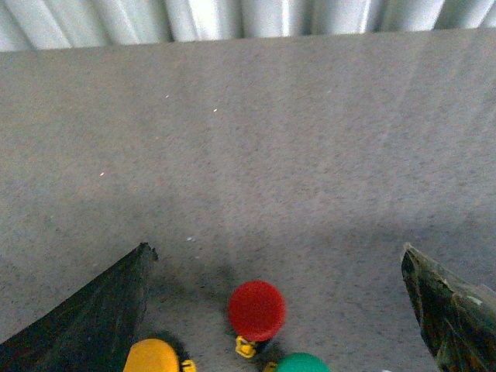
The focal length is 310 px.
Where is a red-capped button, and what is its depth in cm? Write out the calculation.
Pixel: (257, 306)
Endpoints: (256, 280), (256, 341)
Size in pixels = 341 - 280 = 61 px
Physical size ~ 3.6 cm
Distance = focal length * physical size / size in pixels = 310 * 3.6 / 61 = 18.3 cm
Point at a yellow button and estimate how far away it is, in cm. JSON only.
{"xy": [150, 356], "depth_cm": 18.3}
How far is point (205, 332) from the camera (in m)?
0.25
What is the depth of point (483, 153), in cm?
35.8
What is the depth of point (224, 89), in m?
0.47
